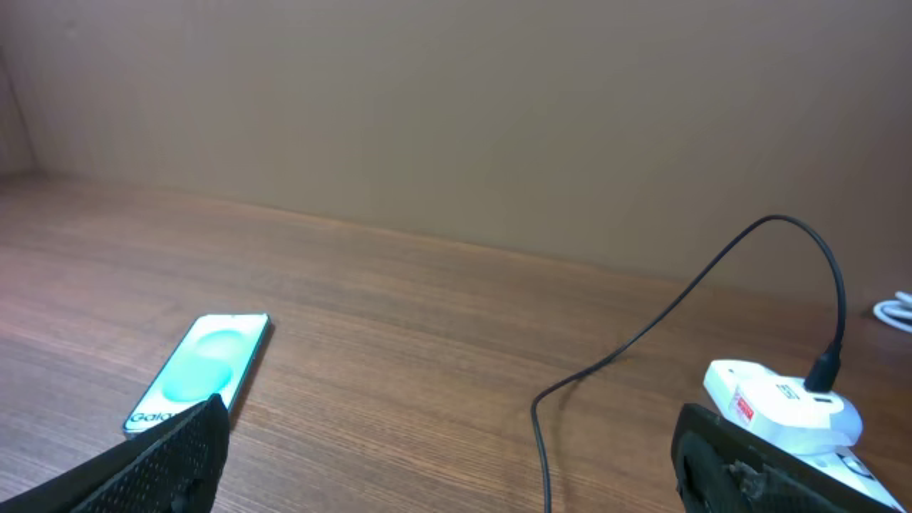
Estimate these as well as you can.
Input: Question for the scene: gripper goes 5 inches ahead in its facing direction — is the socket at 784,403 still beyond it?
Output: Yes.
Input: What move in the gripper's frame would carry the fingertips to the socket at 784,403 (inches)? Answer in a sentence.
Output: In the gripper's own frame, the offset from the fingertips to the socket at 784,403 is 9 inches to the right, 6 inches down and 6 inches forward.
